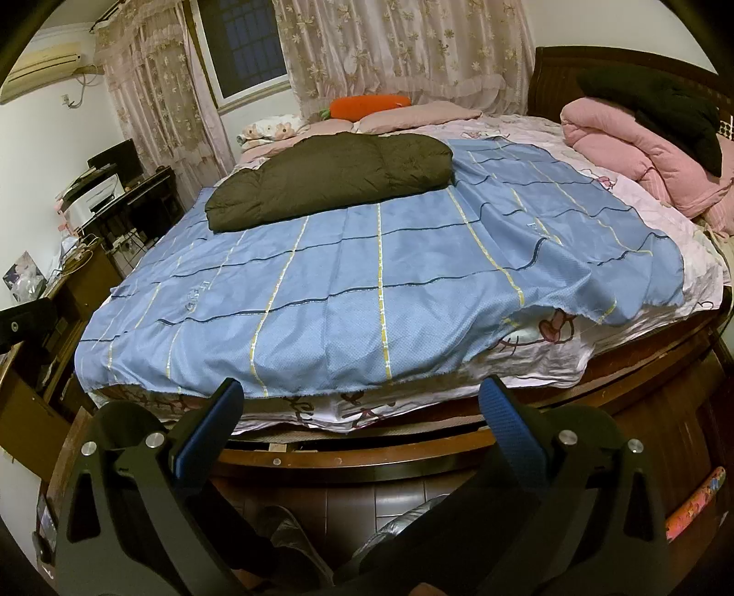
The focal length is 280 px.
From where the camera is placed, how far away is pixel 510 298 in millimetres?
278

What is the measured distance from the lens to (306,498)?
0.589m

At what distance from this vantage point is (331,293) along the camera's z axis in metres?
0.363

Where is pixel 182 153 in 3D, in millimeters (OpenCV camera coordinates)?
(-1282, -1032, 1513)

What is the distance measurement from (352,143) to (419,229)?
0.333m

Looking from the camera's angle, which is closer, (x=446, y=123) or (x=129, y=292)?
(x=129, y=292)

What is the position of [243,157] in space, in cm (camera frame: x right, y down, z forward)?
(-69.8, -82.8, 140.1)

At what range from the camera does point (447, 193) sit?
1.828ft

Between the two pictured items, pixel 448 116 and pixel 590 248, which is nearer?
pixel 590 248

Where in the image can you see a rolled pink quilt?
(641, 164)

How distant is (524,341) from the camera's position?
29.2cm

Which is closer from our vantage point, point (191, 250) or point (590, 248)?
point (590, 248)

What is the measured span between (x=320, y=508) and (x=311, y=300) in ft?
1.865

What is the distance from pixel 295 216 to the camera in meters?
0.611

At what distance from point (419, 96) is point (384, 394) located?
1.848 meters

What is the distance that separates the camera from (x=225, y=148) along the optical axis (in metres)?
1.628

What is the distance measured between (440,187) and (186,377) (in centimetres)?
60.3

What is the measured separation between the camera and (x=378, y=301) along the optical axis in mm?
327
